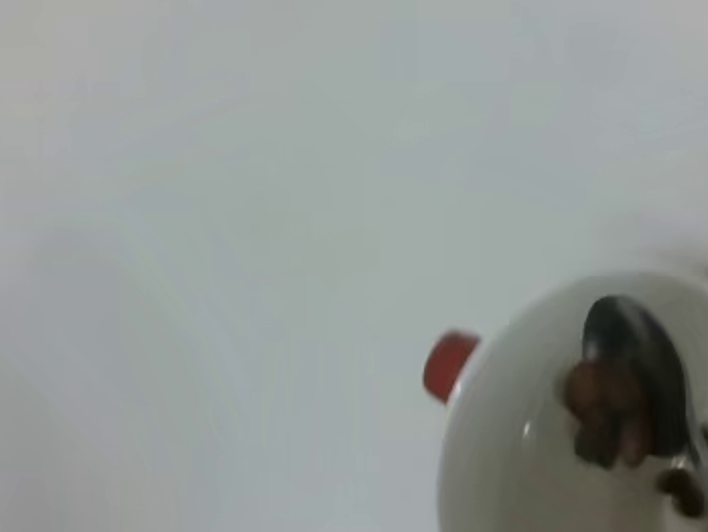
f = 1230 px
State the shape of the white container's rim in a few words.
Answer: Round and curved
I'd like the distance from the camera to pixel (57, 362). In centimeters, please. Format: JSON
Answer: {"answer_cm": 56.0}
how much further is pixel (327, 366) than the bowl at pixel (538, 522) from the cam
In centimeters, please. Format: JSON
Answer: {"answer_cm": 17.9}
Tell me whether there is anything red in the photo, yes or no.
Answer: Yes, there is a small red object or part in the photo.
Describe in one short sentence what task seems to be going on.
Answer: A spoon seems to be scooping or stirring small brown pieces in a white bowl.
